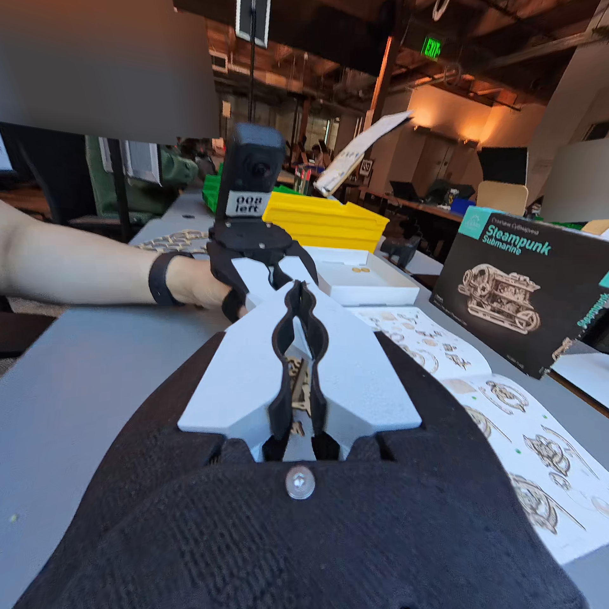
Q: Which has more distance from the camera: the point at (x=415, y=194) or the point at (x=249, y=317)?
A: Looks like the point at (x=415, y=194).
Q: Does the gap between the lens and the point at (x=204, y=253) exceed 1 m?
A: No.
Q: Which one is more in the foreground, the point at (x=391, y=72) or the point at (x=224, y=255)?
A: That would be the point at (x=224, y=255).
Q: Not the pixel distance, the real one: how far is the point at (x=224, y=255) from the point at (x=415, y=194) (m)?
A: It comes to 2.58 m.
